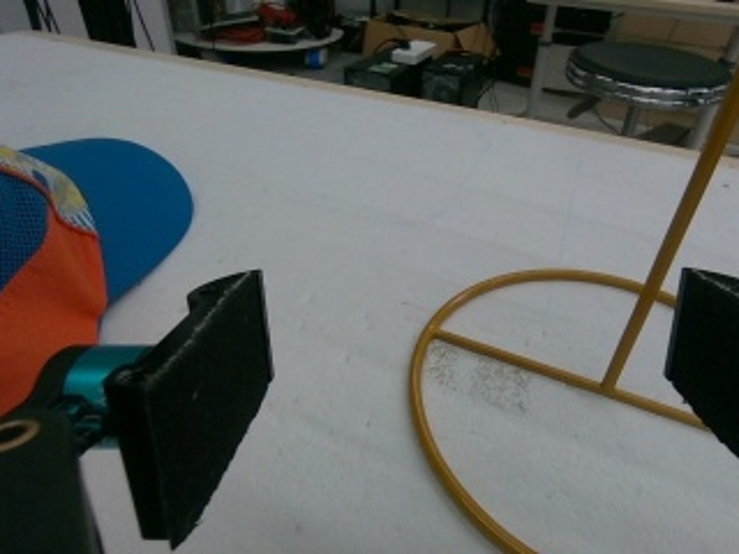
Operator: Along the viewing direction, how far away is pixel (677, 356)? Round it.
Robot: 4 in or so.
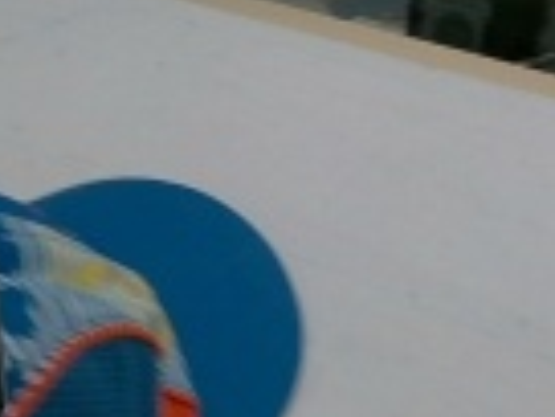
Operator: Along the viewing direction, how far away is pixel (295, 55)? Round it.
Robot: 20 in or so.
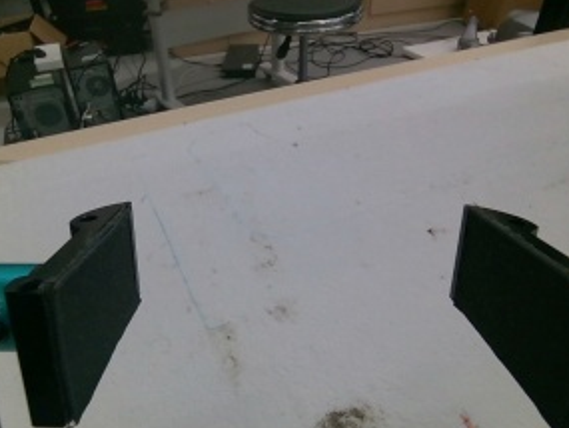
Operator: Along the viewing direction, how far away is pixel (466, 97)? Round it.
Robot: 20 in or so.
